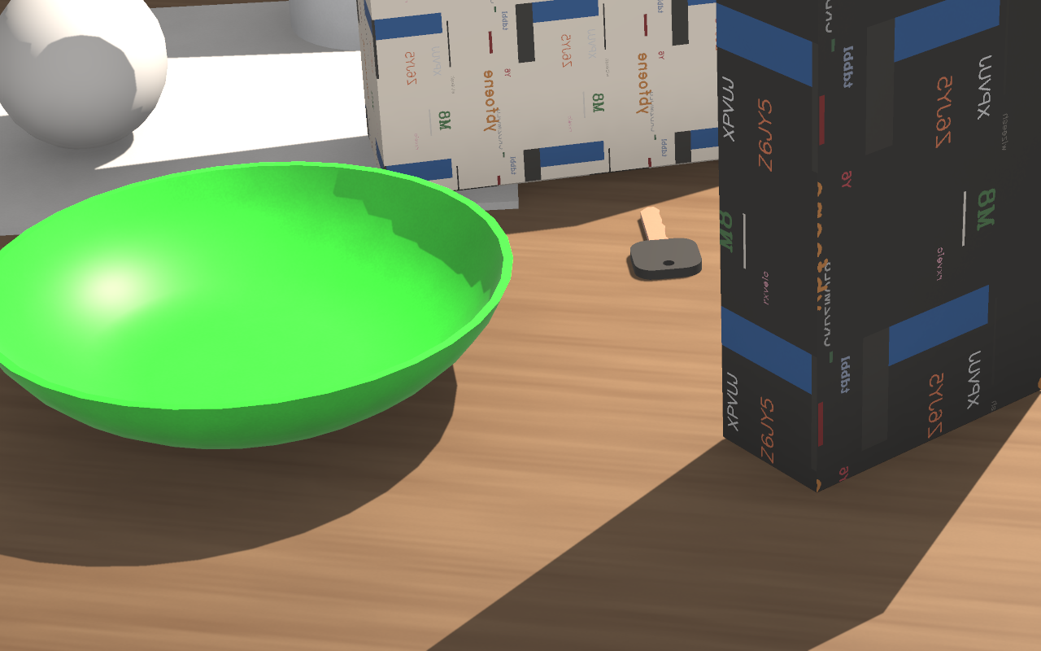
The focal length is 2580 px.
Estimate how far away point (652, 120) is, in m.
0.934
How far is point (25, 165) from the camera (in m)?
0.974
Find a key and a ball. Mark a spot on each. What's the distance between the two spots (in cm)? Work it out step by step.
Key: at (663, 251), depth ≈ 88.1 cm
Ball: at (80, 68), depth ≈ 94.3 cm
Gap in the image plane ≈ 22.0 cm
Depth gap = 94.3 - 88.1 = 6.2 cm
Total distance = sqrt(gap in the image plane^2 + depth gap^2) = sqrt(22.0^2 + 6.2^2) = 22.9 cm
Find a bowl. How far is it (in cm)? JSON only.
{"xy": [248, 301], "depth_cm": 86.2}
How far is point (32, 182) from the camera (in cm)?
96.0
